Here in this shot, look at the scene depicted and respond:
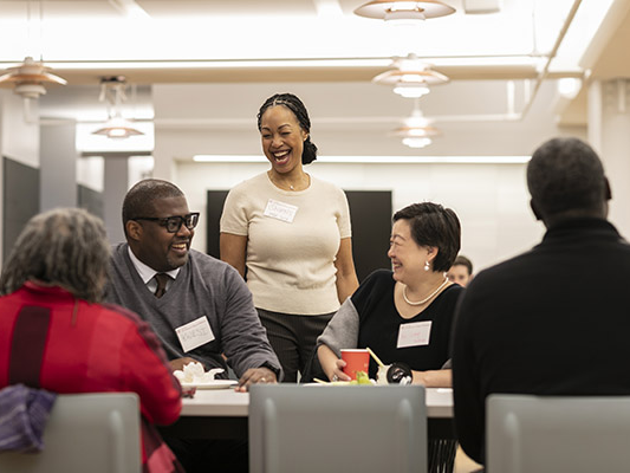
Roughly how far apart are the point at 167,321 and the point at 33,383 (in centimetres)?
120

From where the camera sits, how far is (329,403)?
2301mm

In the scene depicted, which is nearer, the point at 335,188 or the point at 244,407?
the point at 244,407

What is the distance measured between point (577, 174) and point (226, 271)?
160cm

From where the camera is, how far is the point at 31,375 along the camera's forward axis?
2.10 m

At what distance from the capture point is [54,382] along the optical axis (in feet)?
6.90

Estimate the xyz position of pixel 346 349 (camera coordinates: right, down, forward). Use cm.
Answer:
(11, 40, 335)

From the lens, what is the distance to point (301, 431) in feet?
7.59

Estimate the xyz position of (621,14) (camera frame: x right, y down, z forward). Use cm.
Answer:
(188, -136, 582)

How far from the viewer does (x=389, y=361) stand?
3286mm

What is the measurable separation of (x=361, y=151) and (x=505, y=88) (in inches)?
62.9

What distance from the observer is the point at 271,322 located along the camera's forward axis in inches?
154

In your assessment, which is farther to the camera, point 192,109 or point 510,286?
point 192,109

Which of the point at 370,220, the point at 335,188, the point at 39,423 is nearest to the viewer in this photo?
the point at 39,423

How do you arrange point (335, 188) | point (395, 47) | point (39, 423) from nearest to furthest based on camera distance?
point (39, 423)
point (335, 188)
point (395, 47)

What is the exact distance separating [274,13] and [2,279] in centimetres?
589

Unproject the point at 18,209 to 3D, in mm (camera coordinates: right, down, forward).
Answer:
(-3631, -325, 11610)

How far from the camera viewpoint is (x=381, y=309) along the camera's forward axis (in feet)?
11.1

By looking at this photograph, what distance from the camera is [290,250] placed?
3.91 metres

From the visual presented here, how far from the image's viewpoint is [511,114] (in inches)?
367

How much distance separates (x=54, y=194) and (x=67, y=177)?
1.02 ft

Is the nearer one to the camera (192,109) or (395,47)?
(395,47)

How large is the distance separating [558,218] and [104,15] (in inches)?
250
